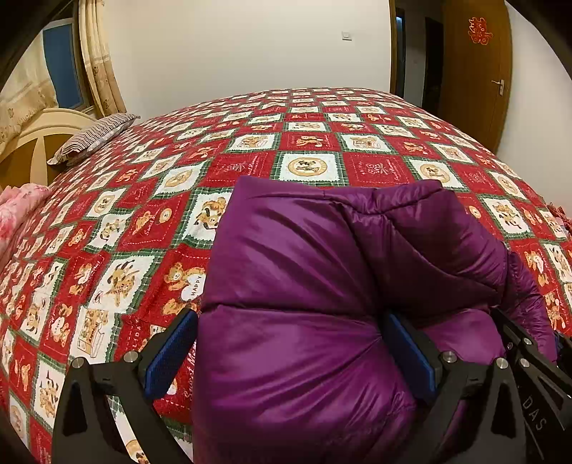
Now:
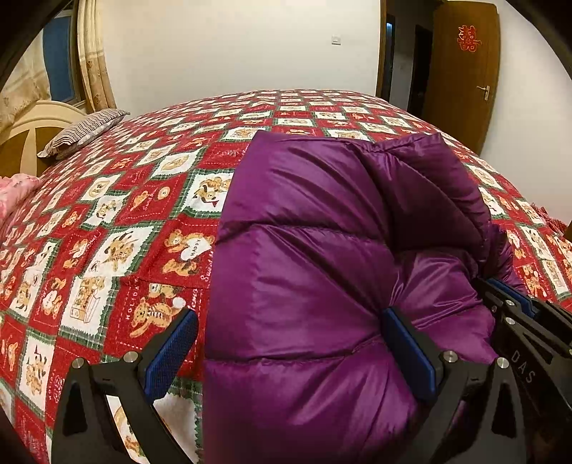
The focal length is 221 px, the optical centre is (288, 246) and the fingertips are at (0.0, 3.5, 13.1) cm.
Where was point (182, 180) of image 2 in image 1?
[185, 201]
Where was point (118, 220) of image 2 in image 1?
[120, 244]
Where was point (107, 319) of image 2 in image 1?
[112, 358]
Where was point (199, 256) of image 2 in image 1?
[199, 297]
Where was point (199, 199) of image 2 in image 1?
[201, 225]
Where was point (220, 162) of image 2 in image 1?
[224, 179]
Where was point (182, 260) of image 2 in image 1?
[182, 300]
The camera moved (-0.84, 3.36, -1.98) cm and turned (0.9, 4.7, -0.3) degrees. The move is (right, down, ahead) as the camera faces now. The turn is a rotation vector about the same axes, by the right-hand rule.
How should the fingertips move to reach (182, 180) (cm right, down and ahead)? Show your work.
In image 1: (185, 201)
Lens distortion: too large to triangulate
Depth by eye ≈ 25.7 cm
Right of the camera ≈ -13.8 cm
Down from the camera ≈ -8.6 cm
From the fingertips = (right, down, depth) − fingertips = (-13.8, -8.6, 25.7) − (0.0, 3.5, 13.1) = (-13.8, -12.1, 12.6) cm
If I closed now, would that point be between the fingertips? no
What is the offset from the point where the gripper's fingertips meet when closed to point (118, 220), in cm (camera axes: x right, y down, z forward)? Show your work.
In image 1: (120, 244)
Lens distortion: too large to triangulate
Depth by eye ≈ 22.0 cm
Right of the camera ≈ -21.9 cm
Down from the camera ≈ -3.3 cm
From the fingertips = (right, down, depth) − fingertips = (-21.9, -3.3, 22.0) − (0.0, 3.5, 13.1) = (-21.9, -6.8, 8.9) cm
If I closed now, would that point be between the fingertips? no
